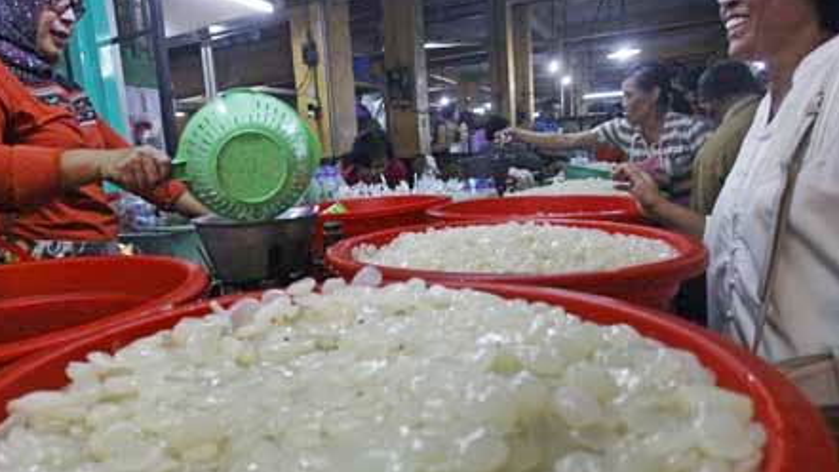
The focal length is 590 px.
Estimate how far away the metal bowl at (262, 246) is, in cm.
131.8
